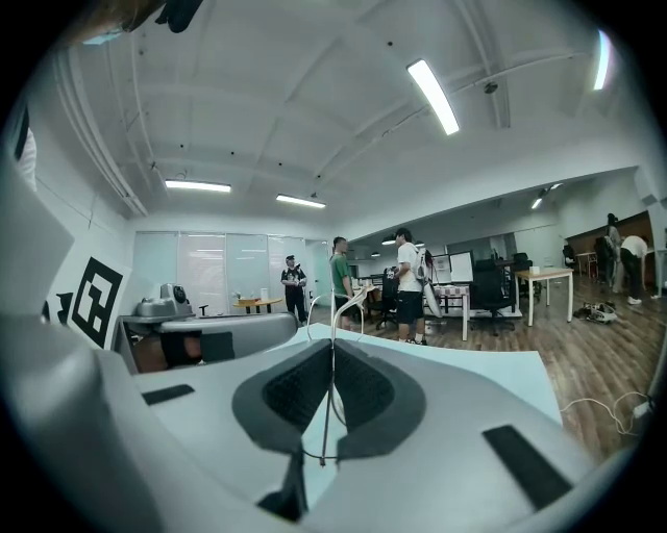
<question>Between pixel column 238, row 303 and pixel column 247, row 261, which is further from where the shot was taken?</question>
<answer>pixel column 247, row 261</answer>
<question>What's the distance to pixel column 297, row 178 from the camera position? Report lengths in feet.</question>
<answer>11.6 feet</answer>
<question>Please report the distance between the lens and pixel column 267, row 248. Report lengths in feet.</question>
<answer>13.2 feet</answer>
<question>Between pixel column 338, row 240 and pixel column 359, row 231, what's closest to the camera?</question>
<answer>pixel column 338, row 240</answer>
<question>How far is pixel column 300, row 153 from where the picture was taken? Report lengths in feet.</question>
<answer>9.5 feet</answer>
